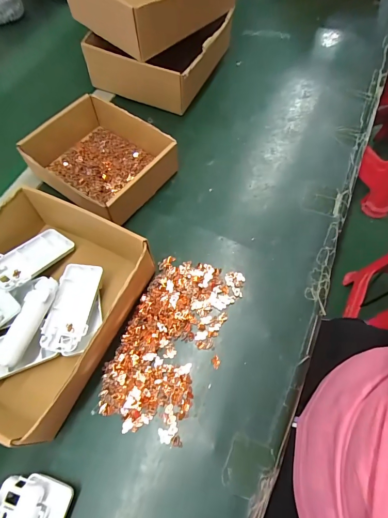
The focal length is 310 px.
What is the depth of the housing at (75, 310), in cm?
33.4
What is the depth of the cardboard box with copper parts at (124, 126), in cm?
42.6
